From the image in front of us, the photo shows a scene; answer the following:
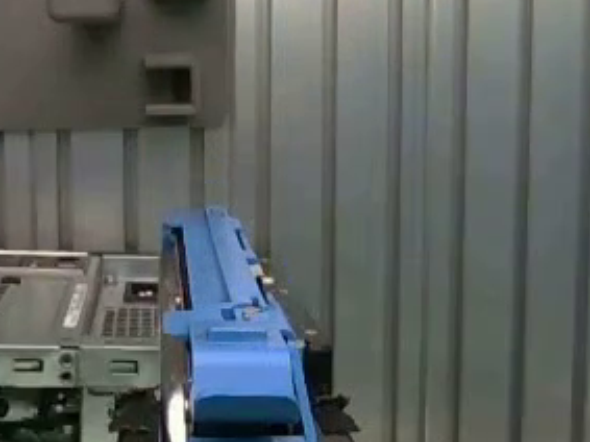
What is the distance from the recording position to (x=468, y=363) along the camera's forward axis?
0.543m

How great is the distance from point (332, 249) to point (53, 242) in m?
0.168

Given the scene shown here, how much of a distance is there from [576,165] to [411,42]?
0.419 feet

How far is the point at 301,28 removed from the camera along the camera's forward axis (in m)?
0.487

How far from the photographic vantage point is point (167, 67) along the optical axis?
43.6 centimetres

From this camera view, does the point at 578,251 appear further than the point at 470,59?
Yes

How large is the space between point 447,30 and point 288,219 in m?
0.148

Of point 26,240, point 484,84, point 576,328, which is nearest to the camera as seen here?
point 26,240

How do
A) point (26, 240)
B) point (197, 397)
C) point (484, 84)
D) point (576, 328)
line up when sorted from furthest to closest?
point (576, 328) → point (484, 84) → point (26, 240) → point (197, 397)

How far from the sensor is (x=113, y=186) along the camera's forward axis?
0.484 meters

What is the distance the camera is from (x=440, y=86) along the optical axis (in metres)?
0.507

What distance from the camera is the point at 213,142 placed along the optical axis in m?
0.489

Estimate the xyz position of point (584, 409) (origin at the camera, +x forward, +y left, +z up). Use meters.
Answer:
(0.561, -0.178, -0.115)

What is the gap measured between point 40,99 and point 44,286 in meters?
0.123

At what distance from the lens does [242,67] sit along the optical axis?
485 mm

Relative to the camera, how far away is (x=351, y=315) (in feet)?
1.720

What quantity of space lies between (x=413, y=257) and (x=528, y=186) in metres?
0.082

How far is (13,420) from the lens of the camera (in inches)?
18.73

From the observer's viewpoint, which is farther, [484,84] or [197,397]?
[484,84]

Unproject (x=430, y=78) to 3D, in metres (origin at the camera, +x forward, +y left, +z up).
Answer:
(0.506, -0.080, 0.086)

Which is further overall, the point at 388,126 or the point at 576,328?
the point at 576,328

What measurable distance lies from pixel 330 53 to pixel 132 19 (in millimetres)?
120

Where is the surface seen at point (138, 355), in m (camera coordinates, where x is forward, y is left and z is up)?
(0.328, 0.062, -0.053)
